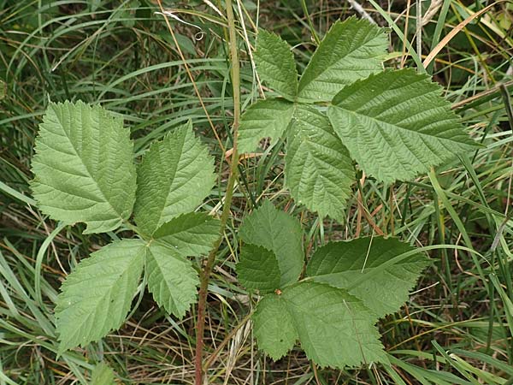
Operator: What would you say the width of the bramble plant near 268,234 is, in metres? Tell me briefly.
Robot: The bramble plant near 268,234 measures 0.250 metres across.
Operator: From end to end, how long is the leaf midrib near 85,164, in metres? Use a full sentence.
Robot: The longest measurement of the leaf midrib near 85,164 is around 0.077 metres.
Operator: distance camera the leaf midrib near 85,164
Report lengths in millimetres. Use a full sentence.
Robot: The leaf midrib near 85,164 appears at a camera distance of 562 millimetres.
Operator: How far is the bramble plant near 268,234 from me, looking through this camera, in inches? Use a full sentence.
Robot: The bramble plant near 268,234 is at a depth of 23.3 inches.
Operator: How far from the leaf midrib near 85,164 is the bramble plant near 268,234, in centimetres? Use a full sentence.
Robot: The distance of the bramble plant near 268,234 from the leaf midrib near 85,164 is about 12.1 centimetres.
